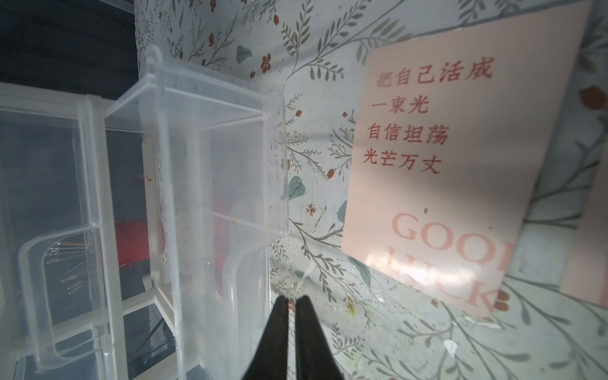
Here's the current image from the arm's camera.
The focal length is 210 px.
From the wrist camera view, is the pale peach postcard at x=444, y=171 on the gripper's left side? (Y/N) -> N
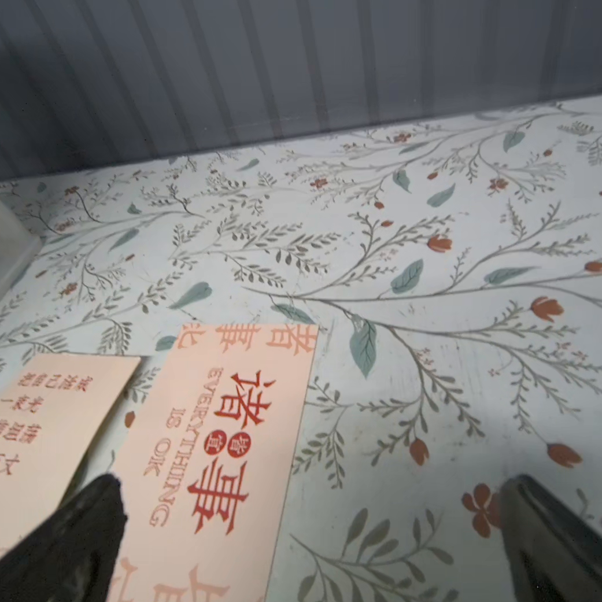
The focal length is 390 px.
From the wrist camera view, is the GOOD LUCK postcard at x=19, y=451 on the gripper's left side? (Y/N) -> Y
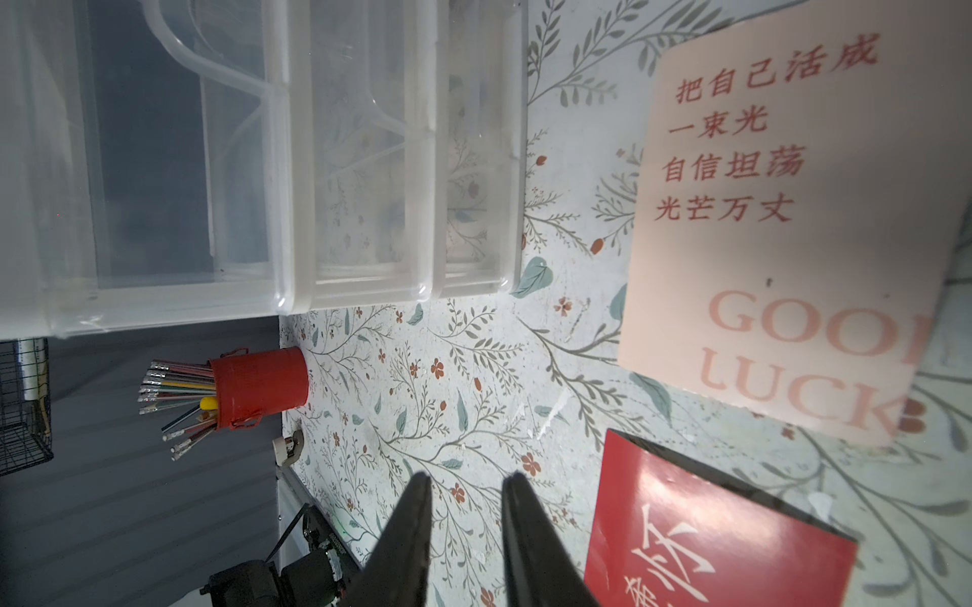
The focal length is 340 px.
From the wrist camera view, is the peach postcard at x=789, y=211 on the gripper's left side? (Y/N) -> N
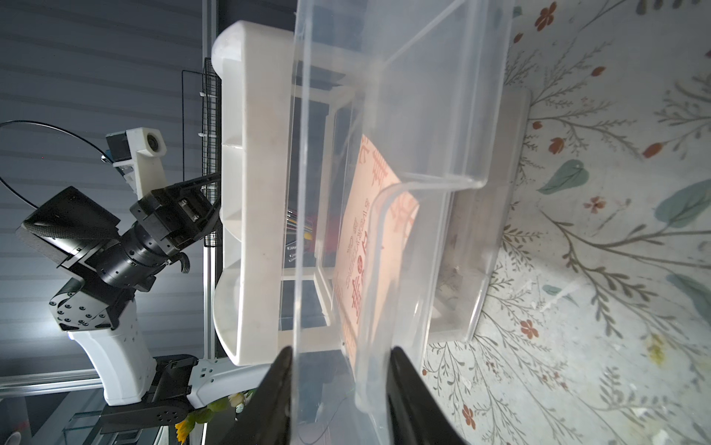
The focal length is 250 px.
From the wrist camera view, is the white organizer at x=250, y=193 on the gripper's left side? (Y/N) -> Y
